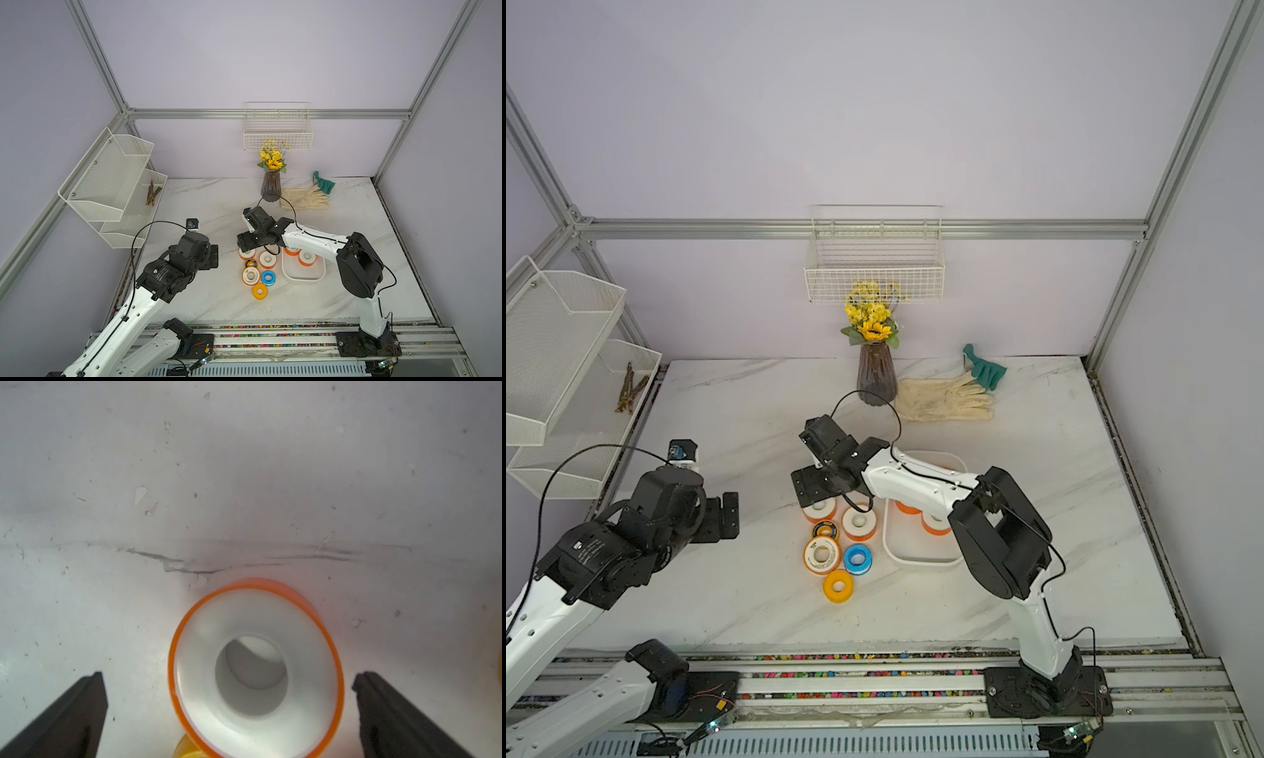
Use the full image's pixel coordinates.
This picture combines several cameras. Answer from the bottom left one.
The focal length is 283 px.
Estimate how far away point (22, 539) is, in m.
0.173
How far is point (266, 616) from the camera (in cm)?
11.8
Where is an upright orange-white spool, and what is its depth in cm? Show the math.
Location: (307, 676)
Edges: (179, 717), (334, 645)
Span in pixels = sqrt((334 - 179)^2 + (717 - 645)^2) = 171 px
Real span ≈ 7.3 cm
Distance = focal length * real span / span in pixels = 283 * 7.3 / 171 = 12.1 cm
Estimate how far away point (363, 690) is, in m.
0.094
